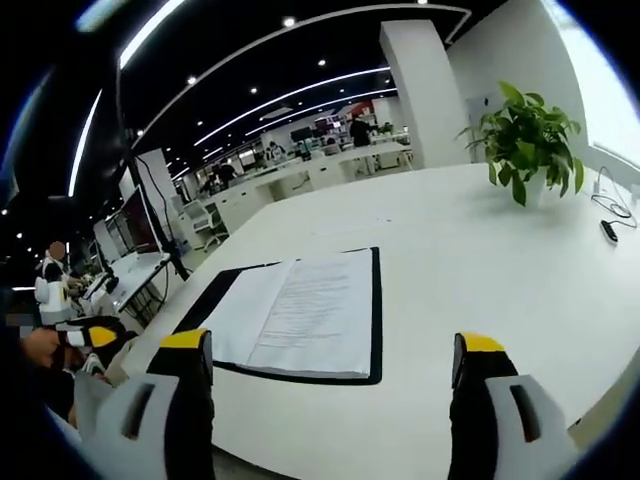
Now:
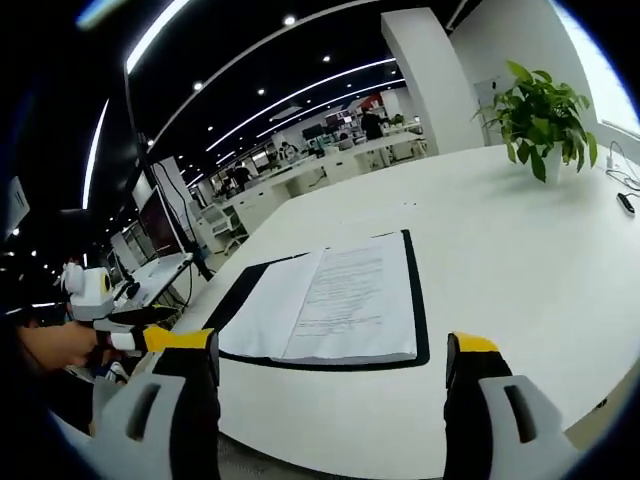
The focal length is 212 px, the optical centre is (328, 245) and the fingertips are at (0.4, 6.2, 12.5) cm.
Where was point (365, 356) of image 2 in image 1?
[321, 371]
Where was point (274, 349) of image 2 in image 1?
[239, 356]
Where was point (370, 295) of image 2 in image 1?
[333, 312]
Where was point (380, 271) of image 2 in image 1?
[345, 288]
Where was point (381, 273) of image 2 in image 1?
[346, 290]
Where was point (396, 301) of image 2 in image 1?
[356, 320]
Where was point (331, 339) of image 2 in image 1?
[292, 352]
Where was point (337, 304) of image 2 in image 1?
[301, 318]
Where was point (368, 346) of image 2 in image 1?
[324, 361]
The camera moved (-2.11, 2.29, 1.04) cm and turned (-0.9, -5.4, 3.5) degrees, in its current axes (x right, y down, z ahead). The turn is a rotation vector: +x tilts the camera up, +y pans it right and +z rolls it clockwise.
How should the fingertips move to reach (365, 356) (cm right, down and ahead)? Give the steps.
Match in image 1: (321, 371)
Lens distortion: too large to triangulate
Estimated depth ~ 22.7 cm
Right of the camera ~ 4.4 cm
Down from the camera ~ 13.4 cm
Offset = (right, down, depth) - fingertips = (4.4, 13.4, 22.7) - (0.4, 6.2, 12.5) = (4.0, 7.2, 10.2) cm
Between the fingers? no
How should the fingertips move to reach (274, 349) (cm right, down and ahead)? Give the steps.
Match in image 1: (239, 356)
Lens distortion: too large to triangulate
Estimated depth ~ 29.3 cm
Right of the camera ~ -8.4 cm
Down from the camera ~ 16.2 cm
Offset = (right, down, depth) - fingertips = (-8.4, 16.2, 29.3) - (0.4, 6.2, 12.5) = (-8.8, 10.0, 16.8) cm
Between the fingers? no
